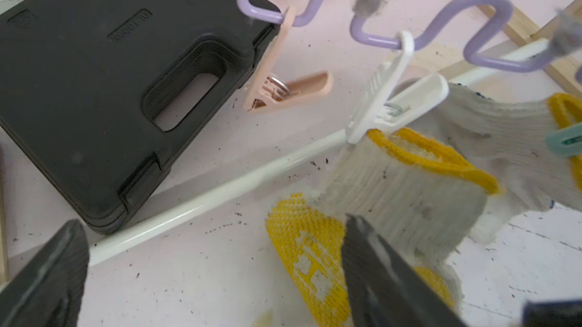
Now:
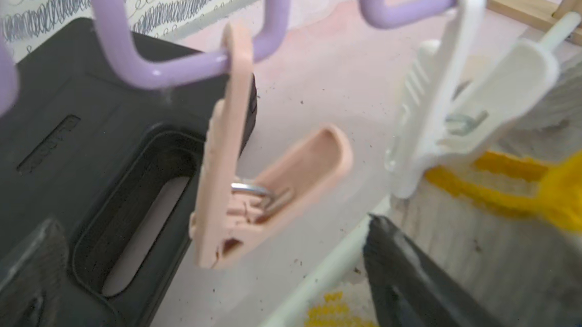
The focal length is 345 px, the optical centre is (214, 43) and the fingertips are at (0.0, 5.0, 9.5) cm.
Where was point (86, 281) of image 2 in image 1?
[148, 119]
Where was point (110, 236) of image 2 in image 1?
[162, 98]
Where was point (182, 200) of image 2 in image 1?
[214, 89]
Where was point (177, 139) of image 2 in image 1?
[217, 48]
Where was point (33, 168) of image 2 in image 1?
[118, 39]
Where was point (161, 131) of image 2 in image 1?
[209, 39]
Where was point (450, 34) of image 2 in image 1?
[395, 62]
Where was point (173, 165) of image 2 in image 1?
[207, 64]
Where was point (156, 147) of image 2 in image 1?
[201, 48]
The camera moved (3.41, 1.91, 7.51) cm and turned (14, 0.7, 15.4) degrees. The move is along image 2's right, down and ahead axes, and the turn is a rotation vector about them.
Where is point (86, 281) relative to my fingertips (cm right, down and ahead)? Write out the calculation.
In image 1: (148, 119)
Lens distortion: small
Corrected for the turn = (148, 119) rotated by (-14, -0.7, -15.4) degrees = (174, 231)
Shift in x = 174 - 86 = 88 px
Pixels from centre = 174 - 214 = -40 px
Depth = (focal length × move right - pixels from centre × move ahead) / shift = (345 × 3.41 - (-40) × 7.51) / 88 = (1176.45 - (-300.4)) / 88 = 1476.85 / 88 = 16.8 cm
Right of the camera ≈ -6.3 cm
Down from the camera ≈ 10.9 cm
Offset = (right, down, depth) - fingertips = (-6.3, 10.9, 16.8) - (0.0, 5.0, 9.5) = (-6.3, 5.9, 7.3) cm
Between the fingers? no
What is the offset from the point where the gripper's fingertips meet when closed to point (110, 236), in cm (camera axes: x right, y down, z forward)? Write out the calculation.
In image 1: (162, 98)
Lens distortion: small
Corrected for the turn = (162, 98) rotated by (-14, -0.7, -15.4) degrees = (183, 203)
Shift in x = 183 - 110 = 73 px
Pixels from centre = 183 - 214 = -31 px
Depth = (focal length × move right - pixels from centre × move ahead) / shift = (345 × 3.41 - (-31) × 7.51) / 73 = (1176.45 - (-232.81)) / 73 = 1409.26 / 73 = 19.3 cm
Right of the camera ≈ -5.8 cm
Down from the camera ≈ 10.1 cm
Offset = (right, down, depth) - fingertips = (-5.8, 10.1, 19.3) - (0.0, 5.0, 9.5) = (-5.8, 5.1, 9.8) cm
Between the fingers? no
